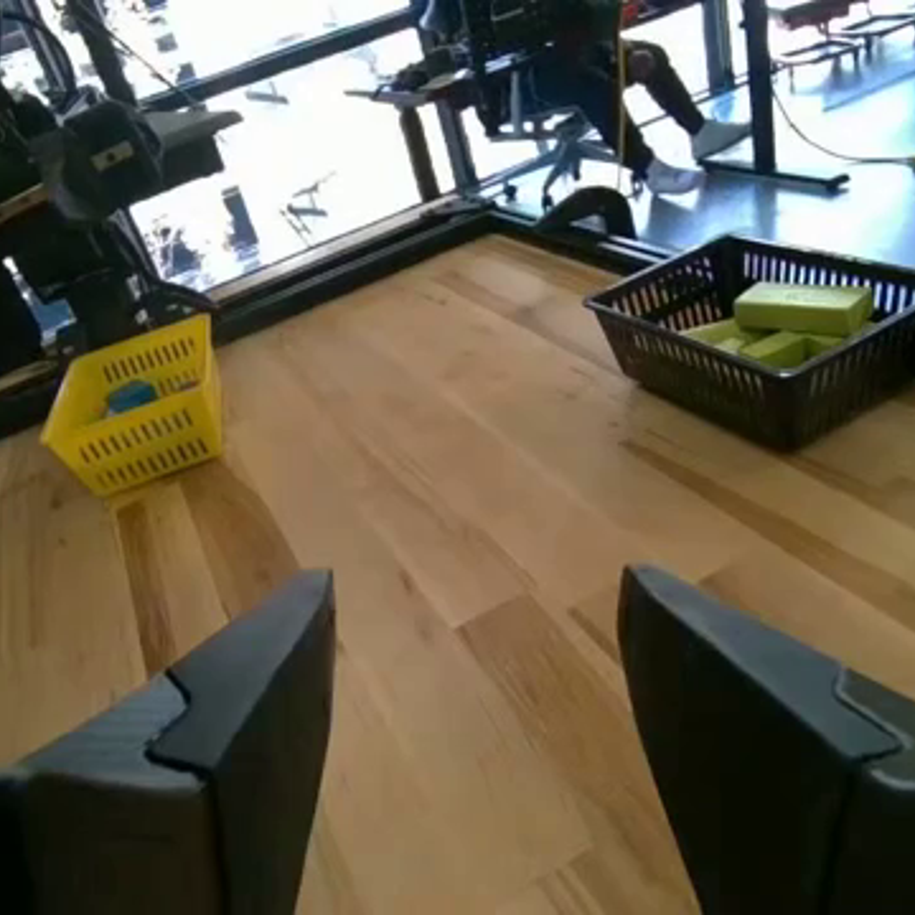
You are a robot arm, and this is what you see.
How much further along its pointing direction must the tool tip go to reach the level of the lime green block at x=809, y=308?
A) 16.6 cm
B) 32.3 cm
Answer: B
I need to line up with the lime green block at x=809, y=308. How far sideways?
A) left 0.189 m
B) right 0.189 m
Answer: B
